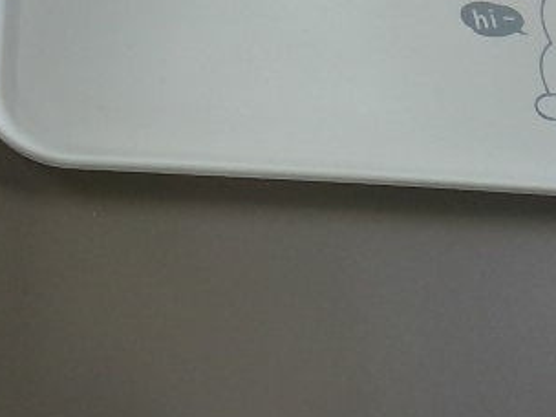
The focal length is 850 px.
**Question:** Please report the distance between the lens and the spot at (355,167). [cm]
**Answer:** 31.5 cm.

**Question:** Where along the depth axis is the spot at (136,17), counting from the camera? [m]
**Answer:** 0.312 m.

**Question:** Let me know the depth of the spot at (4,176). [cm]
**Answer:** 28.0 cm.

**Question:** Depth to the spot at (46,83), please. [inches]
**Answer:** 11.6 in.

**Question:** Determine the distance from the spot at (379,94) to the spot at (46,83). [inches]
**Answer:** 4.9 in.

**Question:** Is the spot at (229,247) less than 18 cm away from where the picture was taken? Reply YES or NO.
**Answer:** NO.

